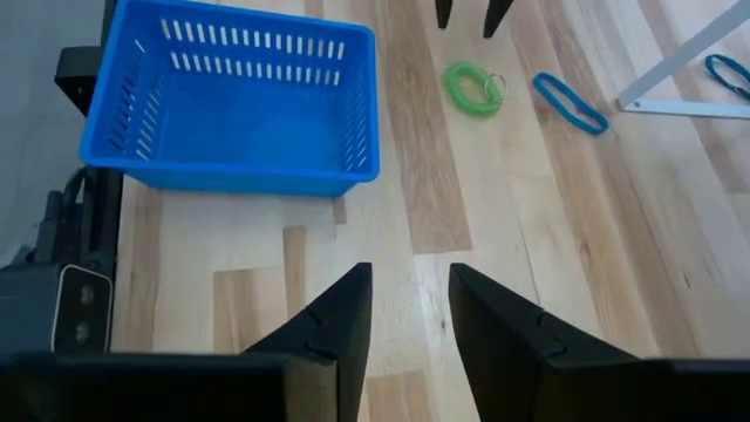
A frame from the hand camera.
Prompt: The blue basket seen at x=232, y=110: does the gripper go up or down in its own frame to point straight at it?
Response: up

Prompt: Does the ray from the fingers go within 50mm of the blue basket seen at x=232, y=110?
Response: No.

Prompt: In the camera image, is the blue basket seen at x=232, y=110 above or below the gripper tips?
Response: Above.

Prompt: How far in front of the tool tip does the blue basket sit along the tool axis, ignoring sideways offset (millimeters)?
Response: 189

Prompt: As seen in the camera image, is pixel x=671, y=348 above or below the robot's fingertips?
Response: Below.

